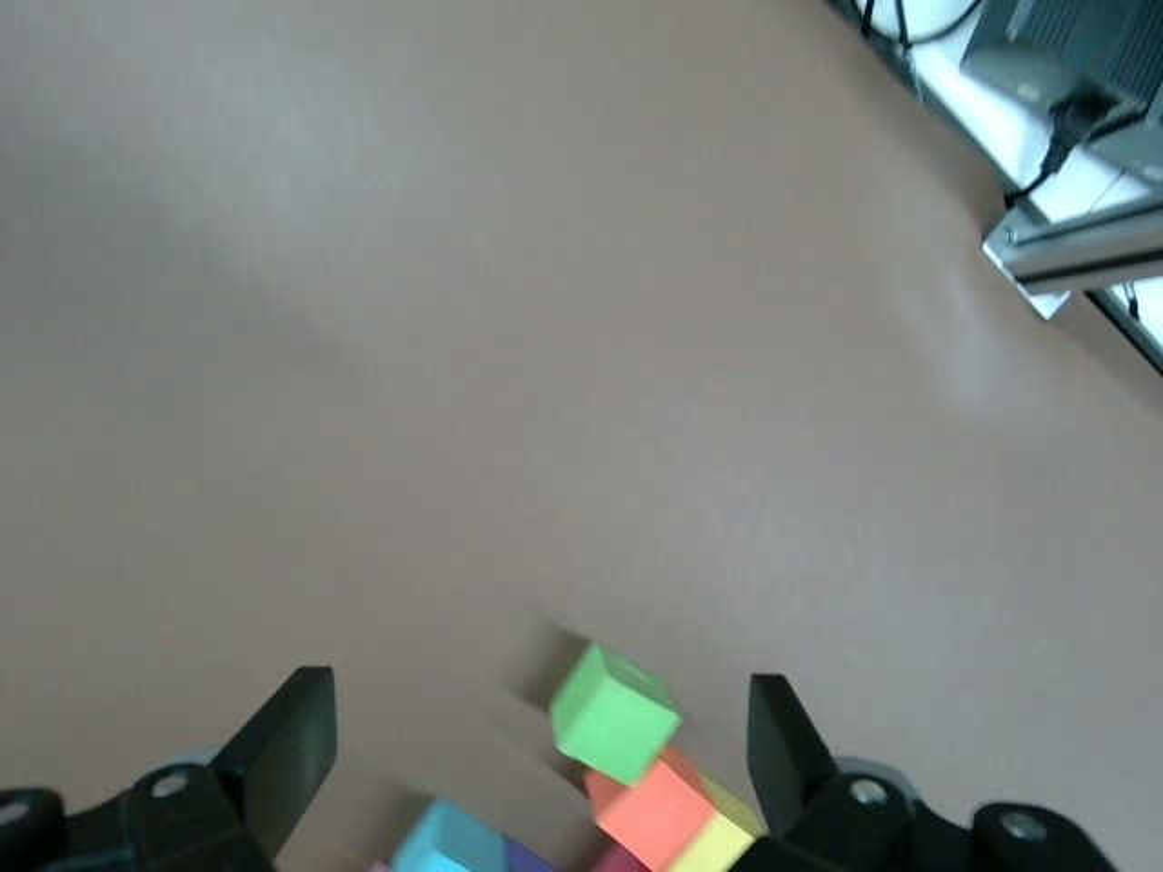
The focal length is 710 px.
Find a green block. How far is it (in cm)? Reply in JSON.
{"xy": [611, 713], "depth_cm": 45.9}
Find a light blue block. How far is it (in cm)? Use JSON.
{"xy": [449, 840], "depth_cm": 47.7}
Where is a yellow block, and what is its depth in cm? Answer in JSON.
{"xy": [720, 843], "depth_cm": 47.4}
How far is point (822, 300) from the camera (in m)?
0.519
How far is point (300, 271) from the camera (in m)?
0.473
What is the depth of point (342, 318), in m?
0.479
